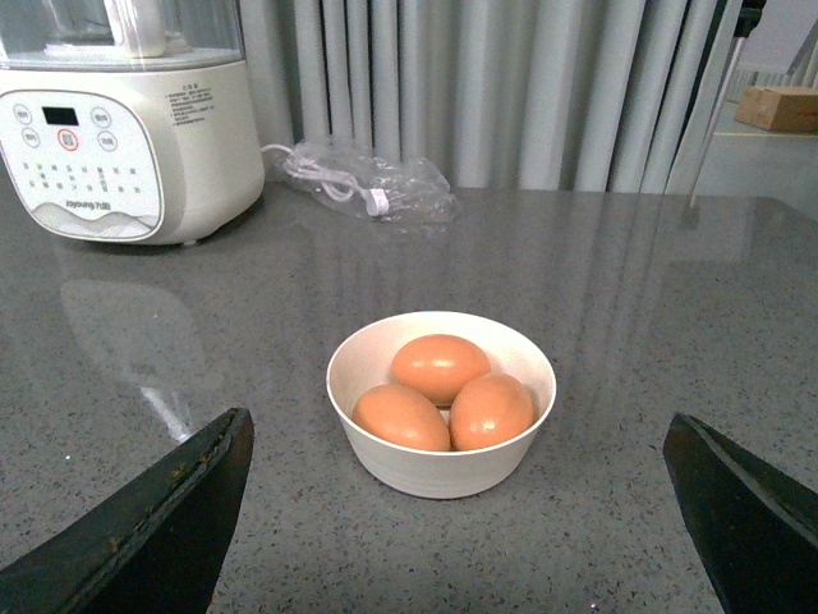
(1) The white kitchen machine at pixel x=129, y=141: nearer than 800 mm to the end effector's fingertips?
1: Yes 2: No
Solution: 1
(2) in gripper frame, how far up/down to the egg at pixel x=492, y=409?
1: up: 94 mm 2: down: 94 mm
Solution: 2
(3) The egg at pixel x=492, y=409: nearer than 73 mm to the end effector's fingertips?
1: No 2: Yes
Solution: 1
